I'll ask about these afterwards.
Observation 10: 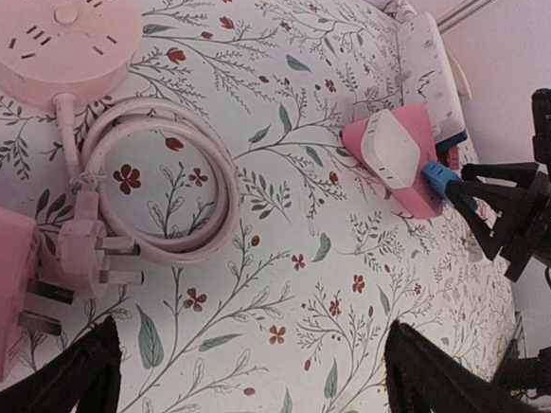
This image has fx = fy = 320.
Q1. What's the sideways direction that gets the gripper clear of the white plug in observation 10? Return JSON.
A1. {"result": "right"}

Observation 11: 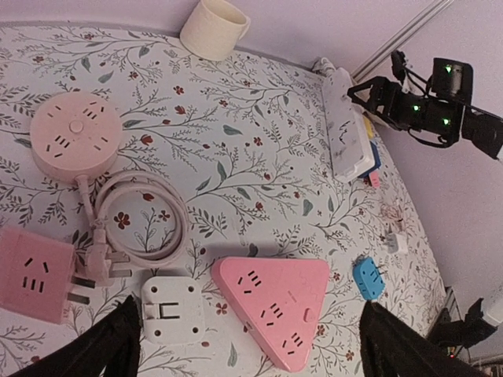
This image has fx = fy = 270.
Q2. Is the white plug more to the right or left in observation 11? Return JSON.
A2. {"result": "left"}

